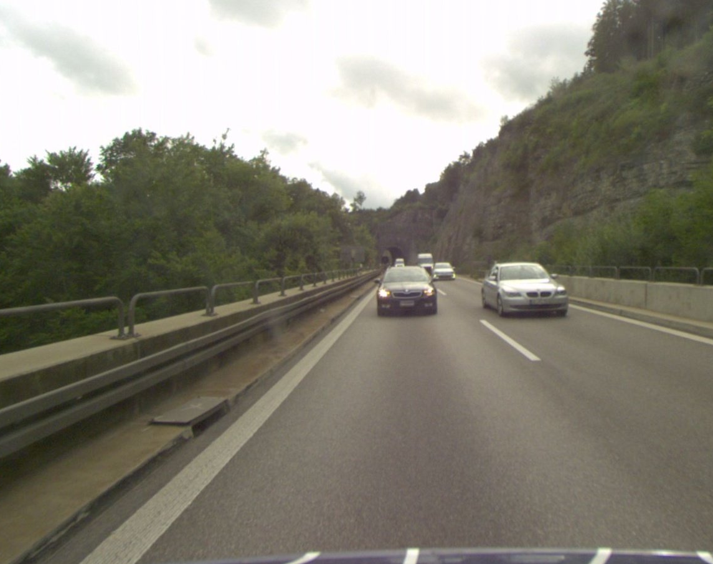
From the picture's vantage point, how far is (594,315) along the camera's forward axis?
50.4 feet

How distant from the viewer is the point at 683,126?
46.4 meters

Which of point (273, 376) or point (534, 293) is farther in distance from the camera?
point (534, 293)

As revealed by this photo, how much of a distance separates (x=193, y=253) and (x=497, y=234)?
50.9 meters

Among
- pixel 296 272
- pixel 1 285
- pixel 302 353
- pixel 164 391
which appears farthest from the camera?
pixel 296 272

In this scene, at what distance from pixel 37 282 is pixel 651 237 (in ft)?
98.9

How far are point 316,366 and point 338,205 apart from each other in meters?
67.7

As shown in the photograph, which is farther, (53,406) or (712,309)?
(712,309)

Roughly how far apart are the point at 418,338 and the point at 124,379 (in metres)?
7.84

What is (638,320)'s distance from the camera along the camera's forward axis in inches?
518

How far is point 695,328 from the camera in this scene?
11012 mm

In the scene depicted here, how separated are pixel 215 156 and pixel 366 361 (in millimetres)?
46449

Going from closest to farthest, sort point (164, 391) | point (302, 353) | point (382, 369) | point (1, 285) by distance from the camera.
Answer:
point (164, 391)
point (382, 369)
point (302, 353)
point (1, 285)

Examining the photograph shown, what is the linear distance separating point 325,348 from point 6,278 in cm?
2512

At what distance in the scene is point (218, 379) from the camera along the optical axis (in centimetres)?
793

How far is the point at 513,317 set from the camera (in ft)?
51.7

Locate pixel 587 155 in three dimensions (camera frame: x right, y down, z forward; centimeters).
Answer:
(2603, -1399, 6018)

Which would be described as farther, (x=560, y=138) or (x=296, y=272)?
(x=560, y=138)

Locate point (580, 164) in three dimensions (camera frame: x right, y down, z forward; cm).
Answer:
(2506, -1295, 5980)

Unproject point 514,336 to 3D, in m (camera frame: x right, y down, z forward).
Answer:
(3.49, 1.17, 12.02)

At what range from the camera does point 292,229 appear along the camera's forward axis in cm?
4728

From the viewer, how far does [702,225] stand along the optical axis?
23284 millimetres

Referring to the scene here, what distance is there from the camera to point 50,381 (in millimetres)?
4535
